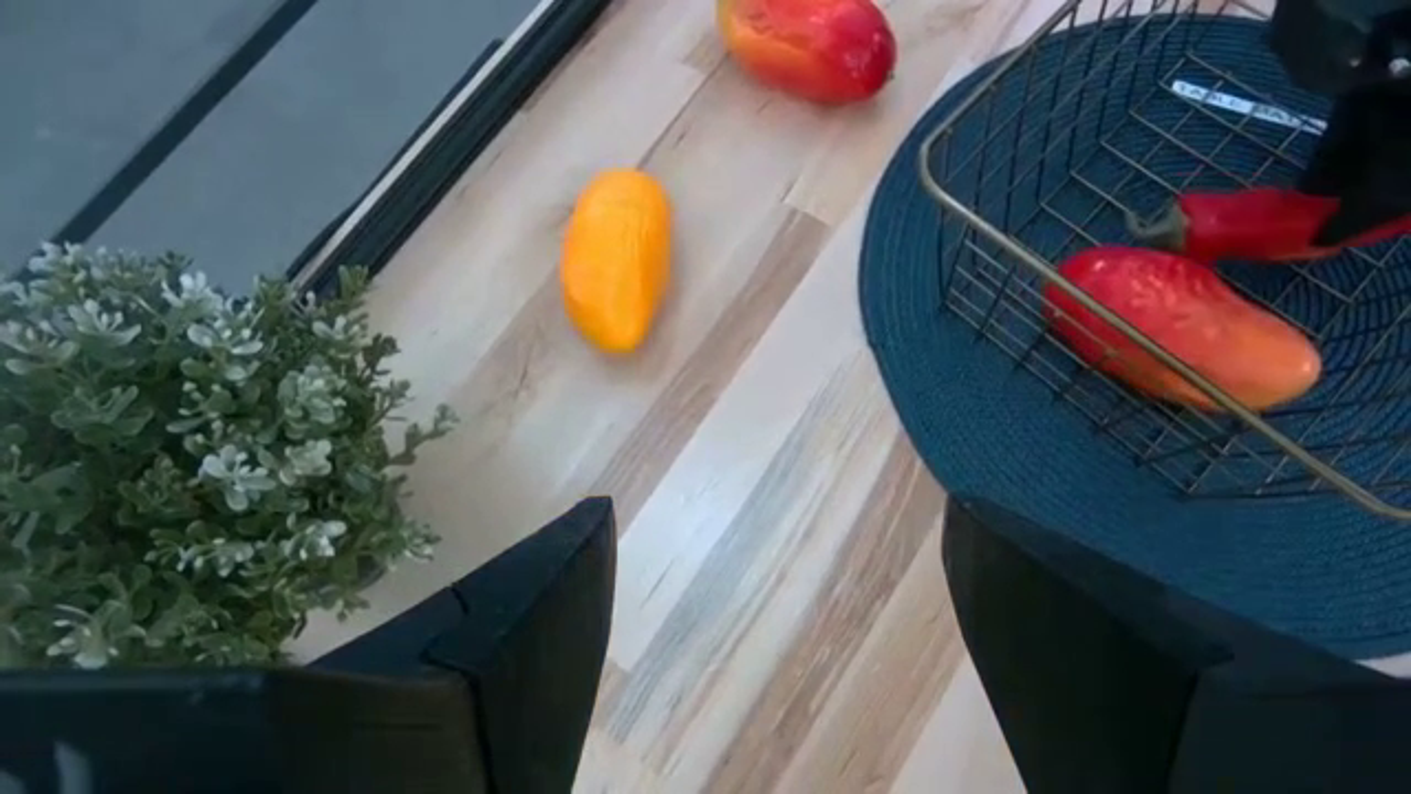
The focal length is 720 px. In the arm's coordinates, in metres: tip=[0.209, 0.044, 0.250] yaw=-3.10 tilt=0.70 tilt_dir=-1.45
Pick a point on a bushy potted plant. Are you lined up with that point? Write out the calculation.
Bushy potted plant: pixel (203, 481)
Where the gripper would land if lowered straight down: (769, 622)
Error right in the image ~ -0.176 m
Error up in the image ~ 0.032 m
Image right, in the arm's axes = (cos(yaw), sin(yaw)) = (cos(-3.10), sin(-3.10)) = (-0.999, -0.042)
Image up, in the arm's axes = (-sin(yaw), cos(yaw)) = (0.042, -0.999)
Move = error right * image right + error up * image up = -0.176 * (-0.999, -0.042) + 0.032 * (0.042, -0.999) = (0.177, -0.025) m
New position = tip + move = (0.209, 0.044) + (0.177, -0.025) = (0.386, 0.019) m
Distance to move = sqrt(0.177**2 + (-0.025)**2) = 0.179 m
Lined up (within 0.02 m)? 0.179 >= 0.02, so no
